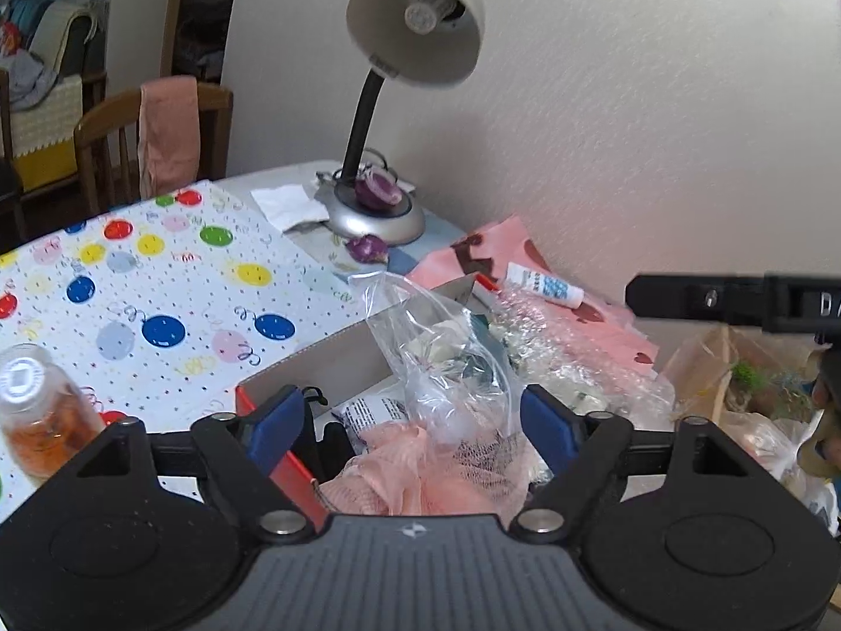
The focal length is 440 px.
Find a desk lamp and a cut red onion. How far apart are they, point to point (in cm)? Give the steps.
Desk lamp: at (415, 24), depth ≈ 37.7 cm
Cut red onion: at (366, 249), depth ≈ 56.2 cm
Gap across the image ≈ 21.9 cm
Depth gap = 56.2 - 37.7 = 18.5 cm
Total distance = √(gap across the image² + depth gap²) = √(21.9² + 18.5²) = 28.7 cm
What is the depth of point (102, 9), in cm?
120.3
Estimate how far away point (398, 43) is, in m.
0.397
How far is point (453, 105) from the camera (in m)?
0.681
